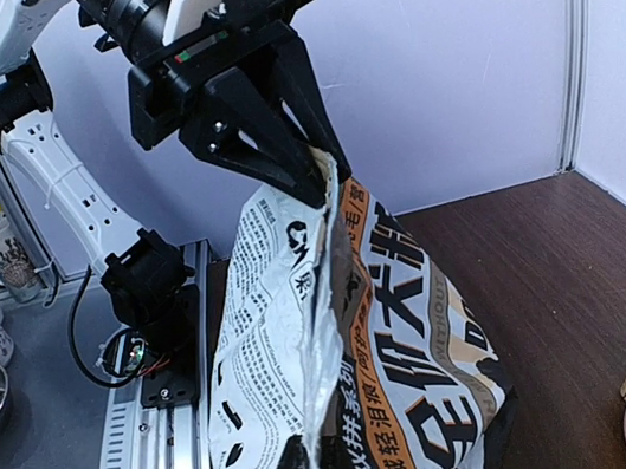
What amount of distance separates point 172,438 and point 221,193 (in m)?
0.381

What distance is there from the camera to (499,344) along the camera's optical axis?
0.397 m

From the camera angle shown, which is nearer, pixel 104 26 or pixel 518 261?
pixel 104 26

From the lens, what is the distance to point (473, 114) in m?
0.635

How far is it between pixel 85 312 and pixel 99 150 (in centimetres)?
25.1

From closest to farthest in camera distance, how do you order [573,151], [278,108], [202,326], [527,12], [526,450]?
1. [278,108]
2. [526,450]
3. [202,326]
4. [527,12]
5. [573,151]

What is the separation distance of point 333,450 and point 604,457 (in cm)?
35.6

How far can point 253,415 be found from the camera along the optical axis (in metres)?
0.179

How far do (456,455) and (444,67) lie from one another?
22.99 inches

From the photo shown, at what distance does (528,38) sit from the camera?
0.574 meters

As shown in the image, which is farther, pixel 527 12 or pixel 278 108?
pixel 527 12

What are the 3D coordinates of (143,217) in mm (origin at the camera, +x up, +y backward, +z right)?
(27, -618, -276)

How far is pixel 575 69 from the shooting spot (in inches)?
23.51

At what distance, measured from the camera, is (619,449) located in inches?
10.26

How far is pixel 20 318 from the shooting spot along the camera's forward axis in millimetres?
555

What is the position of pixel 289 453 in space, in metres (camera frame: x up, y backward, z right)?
(-0.048, -0.080, -0.005)

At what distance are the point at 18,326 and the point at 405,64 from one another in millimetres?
761

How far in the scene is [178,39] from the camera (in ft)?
0.540

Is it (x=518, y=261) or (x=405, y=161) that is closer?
(x=518, y=261)

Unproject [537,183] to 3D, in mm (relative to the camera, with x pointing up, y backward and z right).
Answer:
(92, -646, 407)

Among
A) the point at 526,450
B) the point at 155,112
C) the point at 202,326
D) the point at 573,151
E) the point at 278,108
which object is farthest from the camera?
the point at 573,151

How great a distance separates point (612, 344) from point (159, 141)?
481mm

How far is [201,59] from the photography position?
0.544 ft
